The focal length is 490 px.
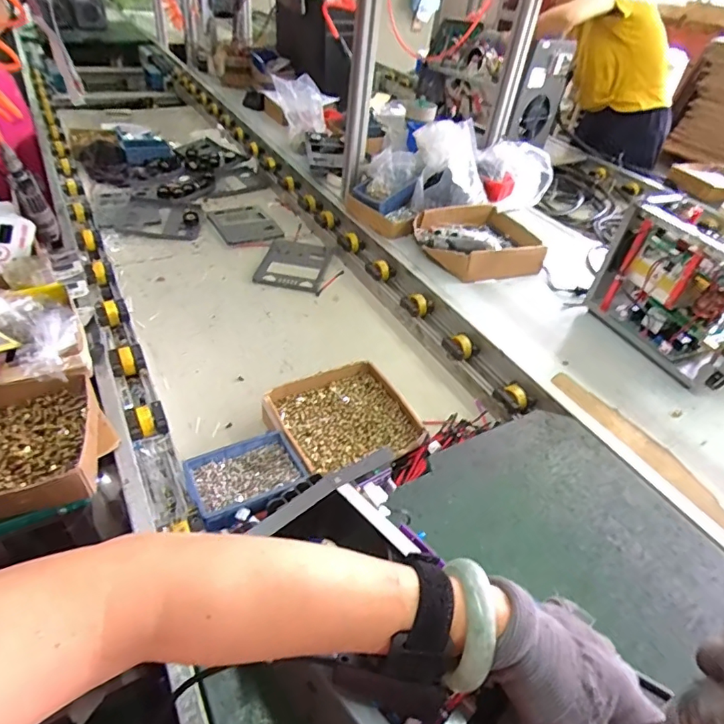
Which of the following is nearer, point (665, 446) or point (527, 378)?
point (665, 446)

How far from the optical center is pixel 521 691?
0.28 metres

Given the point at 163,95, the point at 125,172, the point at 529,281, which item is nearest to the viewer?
the point at 529,281

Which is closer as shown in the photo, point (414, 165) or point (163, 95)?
point (414, 165)

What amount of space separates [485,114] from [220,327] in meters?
1.26

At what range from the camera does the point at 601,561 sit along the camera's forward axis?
57.7 cm

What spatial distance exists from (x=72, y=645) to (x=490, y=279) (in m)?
0.98

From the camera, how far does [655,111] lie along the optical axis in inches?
65.08

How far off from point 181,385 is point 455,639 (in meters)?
0.69

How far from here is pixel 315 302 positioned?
1.08 m

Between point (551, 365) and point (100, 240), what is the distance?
1.04m

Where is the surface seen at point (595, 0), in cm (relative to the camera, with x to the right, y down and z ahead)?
(70.7, -109.3, 147.4)

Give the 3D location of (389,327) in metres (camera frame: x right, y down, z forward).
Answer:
(0.057, -0.072, 1.002)

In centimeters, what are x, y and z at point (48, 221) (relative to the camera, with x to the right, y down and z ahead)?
(-62.3, -27.9, 96.8)

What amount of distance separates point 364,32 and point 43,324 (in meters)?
0.83

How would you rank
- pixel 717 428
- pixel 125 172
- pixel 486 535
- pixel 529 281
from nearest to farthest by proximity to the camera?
pixel 486 535
pixel 717 428
pixel 529 281
pixel 125 172

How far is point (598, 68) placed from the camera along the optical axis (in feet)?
5.39

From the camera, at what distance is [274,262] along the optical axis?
3.878 feet

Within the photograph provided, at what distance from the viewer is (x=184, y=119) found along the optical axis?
2138 millimetres

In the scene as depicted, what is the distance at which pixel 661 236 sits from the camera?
854 millimetres

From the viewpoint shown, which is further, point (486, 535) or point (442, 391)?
point (442, 391)

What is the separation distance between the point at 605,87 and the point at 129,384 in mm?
1810

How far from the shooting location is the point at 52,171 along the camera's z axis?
53.90 inches
